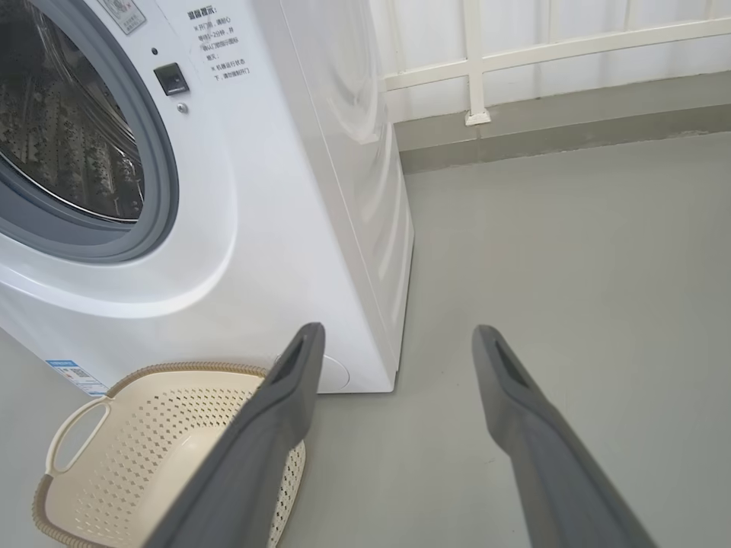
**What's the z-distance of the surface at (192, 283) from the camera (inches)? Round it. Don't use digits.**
nineteen inches

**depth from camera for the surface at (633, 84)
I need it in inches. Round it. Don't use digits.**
forty-one inches

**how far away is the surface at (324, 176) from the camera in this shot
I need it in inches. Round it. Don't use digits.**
fourteen inches

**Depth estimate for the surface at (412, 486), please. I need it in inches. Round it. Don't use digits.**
eighteen inches

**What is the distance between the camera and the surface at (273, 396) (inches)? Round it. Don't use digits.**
three inches

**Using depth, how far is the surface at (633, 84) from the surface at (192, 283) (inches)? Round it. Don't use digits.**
fifty inches

